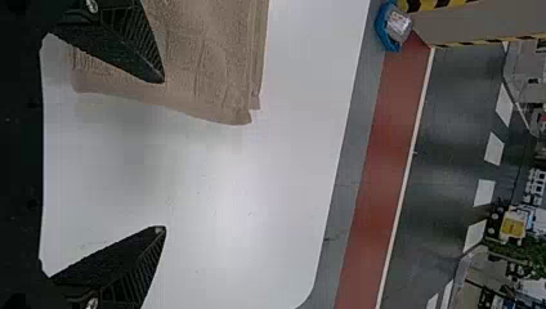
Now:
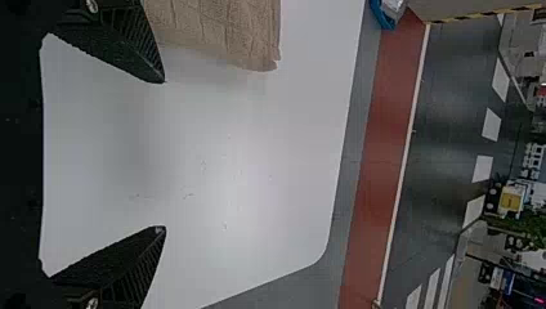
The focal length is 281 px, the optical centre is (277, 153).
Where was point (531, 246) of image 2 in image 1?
[532, 275]
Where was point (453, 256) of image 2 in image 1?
[452, 282]
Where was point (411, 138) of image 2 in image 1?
[412, 160]
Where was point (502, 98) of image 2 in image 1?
[506, 123]
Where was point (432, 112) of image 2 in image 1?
[433, 134]
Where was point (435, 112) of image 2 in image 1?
[438, 135]
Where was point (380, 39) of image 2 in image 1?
[383, 61]
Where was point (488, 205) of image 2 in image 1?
[490, 230]
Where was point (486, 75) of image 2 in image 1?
[489, 99]
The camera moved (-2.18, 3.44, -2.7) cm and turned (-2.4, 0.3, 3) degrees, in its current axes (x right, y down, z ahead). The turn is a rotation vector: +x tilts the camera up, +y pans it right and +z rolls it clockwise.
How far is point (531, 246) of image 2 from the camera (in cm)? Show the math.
Same point in image 1: (532, 275)
Lens distortion: small
Without the rotation = (532, 275) rotated by (2.4, -0.3, -3) degrees = (531, 248)
Parallax in y = 248 - 246 = 2 px, too small to triangulate
Depth by eye: about 682.3 cm
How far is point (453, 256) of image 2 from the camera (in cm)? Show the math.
Same point in image 1: (452, 282)
Lens distortion: small
Without the rotation = (452, 282) rotated by (2.4, -0.3, -3) degrees = (453, 259)
Parallax in y = 259 - 256 = 3 px, too small to triangulate
Depth by eye: about 557.4 cm
